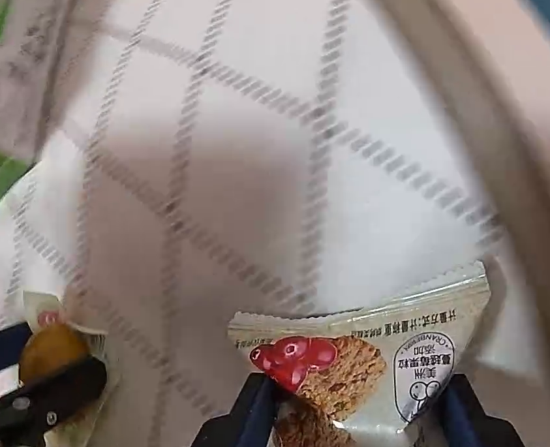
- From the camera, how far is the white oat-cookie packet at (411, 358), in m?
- Close to 0.087 meters.
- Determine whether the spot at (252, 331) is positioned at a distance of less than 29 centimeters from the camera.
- Yep.
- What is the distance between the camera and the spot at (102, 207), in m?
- I'd estimate 0.156 meters.
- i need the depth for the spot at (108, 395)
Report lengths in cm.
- I'd estimate 14.3 centimeters.
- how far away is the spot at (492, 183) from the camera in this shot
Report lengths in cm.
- It's roughly 9.4 centimeters from the lens.
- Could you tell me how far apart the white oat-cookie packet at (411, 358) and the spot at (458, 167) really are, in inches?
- Roughly 2.1 inches in a straight line.
